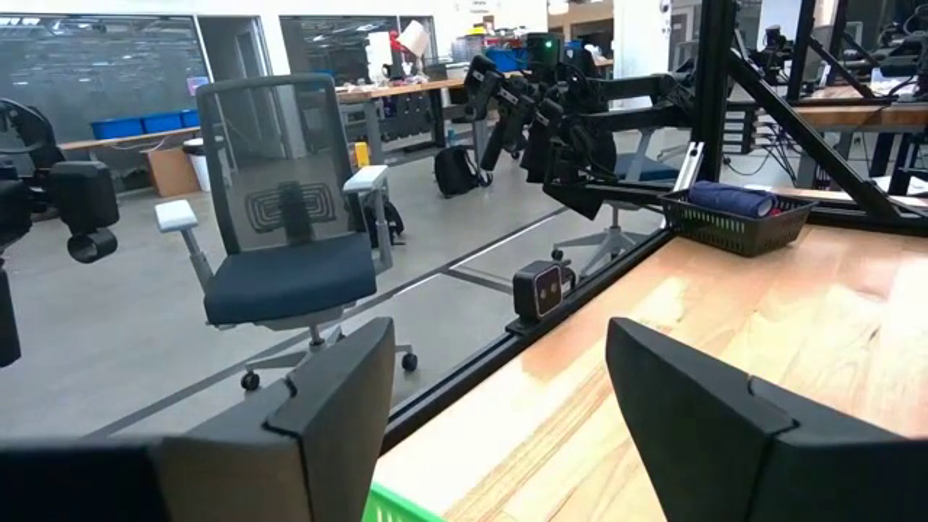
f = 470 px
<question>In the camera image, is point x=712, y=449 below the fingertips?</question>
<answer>Yes.</answer>
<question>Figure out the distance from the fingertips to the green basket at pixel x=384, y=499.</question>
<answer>15.6 cm.</answer>
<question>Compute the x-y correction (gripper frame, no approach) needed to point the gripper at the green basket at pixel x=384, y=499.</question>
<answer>Left 4.7 cm, down 12.9 cm.</answer>
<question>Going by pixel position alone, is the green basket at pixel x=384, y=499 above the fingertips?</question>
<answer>No.</answer>
